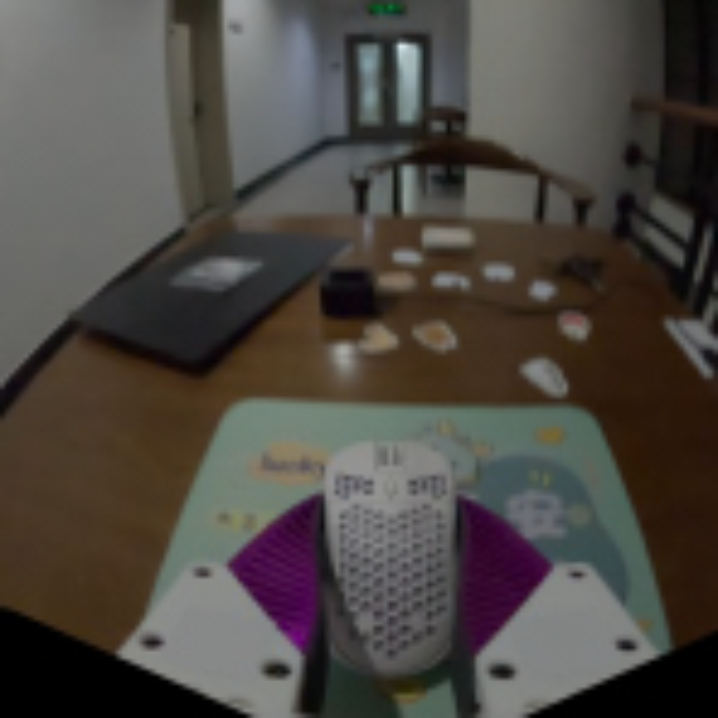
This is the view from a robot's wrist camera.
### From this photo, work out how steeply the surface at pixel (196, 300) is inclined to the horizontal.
2 degrees.

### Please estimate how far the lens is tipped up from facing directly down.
54 degrees.

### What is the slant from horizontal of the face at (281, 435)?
2 degrees.

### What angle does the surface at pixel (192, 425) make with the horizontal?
0 degrees.

